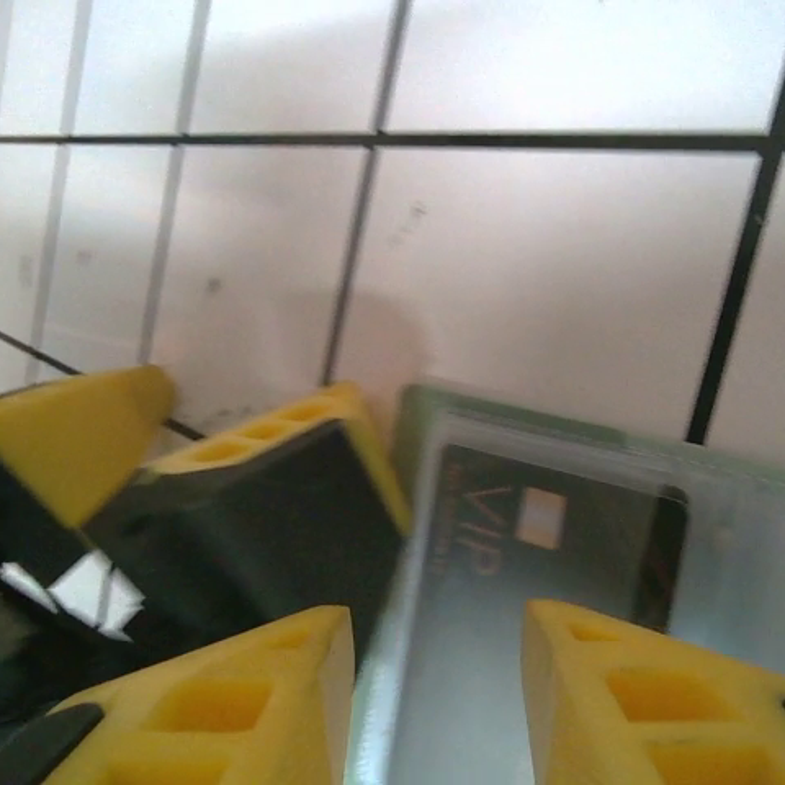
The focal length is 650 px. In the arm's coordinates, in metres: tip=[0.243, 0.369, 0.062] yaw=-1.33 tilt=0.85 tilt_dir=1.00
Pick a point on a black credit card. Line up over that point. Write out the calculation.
Black credit card: at (553, 530)
Where the gripper would land: (579, 588)
Offset right in the picture ≈ -0.005 m
Offset up in the picture ≈ 0.012 m
Picture right, in the arm's axes = (cos(yaw), sin(yaw)) = (cos(-1.33), sin(-1.33)) = (0.238, -0.971)
Picture up, in the arm's axes = (-sin(yaw), cos(yaw)) = (0.971, 0.238)
Move = offset right × picture right + offset up × picture up = -0.005 × (0.238, -0.971) + 0.012 × (0.971, 0.238) = (0.010, 0.008) m
Goal = tip + move = (0.243, 0.369) + (0.010, 0.008) = (0.253, 0.377) m
Distance to move = √(0.010² + 0.008²) = 0.013 m
Lined up to begin with (within 0.02 m)? 0.013 < 0.02, so yes
